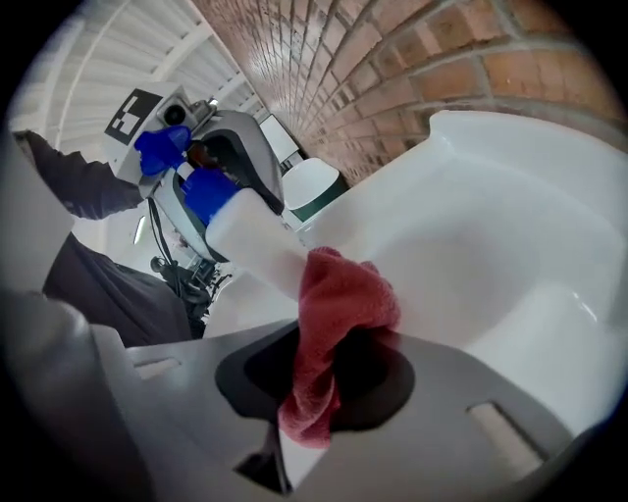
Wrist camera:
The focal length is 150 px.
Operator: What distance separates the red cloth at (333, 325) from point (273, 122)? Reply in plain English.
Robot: The actual distance between the red cloth at (333, 325) and point (273, 122) is close to 340.2 cm.
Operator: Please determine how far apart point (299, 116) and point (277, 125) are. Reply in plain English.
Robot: The Euclidean distance from point (299, 116) to point (277, 125) measures 197.1 cm.
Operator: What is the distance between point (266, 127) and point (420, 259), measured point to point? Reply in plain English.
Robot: The Euclidean distance from point (266, 127) to point (420, 259) measures 340.4 cm.
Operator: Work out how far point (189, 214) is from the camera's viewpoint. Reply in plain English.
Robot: From the look of it, point (189, 214) is 8.4 cm from the camera.
